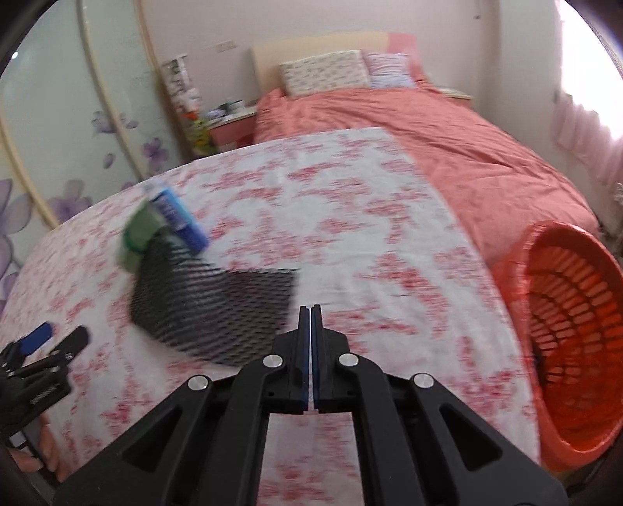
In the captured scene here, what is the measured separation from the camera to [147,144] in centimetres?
134.6

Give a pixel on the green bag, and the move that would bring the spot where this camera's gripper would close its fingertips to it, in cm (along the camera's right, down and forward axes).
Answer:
[138,237], offset (-16.1, -5.2, 5.4)

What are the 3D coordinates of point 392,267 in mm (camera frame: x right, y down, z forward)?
(59, 10, 165)

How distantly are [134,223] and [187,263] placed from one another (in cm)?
7.4

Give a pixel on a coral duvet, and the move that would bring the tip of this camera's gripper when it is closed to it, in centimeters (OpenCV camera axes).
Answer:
[447, 148], offset (55.5, -46.6, 66.4)

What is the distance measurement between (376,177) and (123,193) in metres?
0.478

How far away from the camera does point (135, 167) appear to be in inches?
48.81

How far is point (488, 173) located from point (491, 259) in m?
0.409

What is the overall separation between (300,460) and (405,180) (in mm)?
256

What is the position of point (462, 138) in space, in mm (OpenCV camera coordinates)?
(694, -526, 841)

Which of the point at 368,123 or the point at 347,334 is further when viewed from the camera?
the point at 368,123

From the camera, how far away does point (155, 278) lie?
0.527 ft

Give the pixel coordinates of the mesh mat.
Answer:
[210,299]

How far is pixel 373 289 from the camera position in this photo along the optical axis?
15.6 cm

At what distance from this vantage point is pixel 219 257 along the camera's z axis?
0.198m

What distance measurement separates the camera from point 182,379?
0.129 meters

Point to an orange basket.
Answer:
(564, 343)

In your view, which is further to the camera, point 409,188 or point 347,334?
point 409,188

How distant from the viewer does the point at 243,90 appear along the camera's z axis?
1.681 m

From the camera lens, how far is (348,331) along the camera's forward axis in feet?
0.458

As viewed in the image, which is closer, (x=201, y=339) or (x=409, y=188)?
(x=201, y=339)
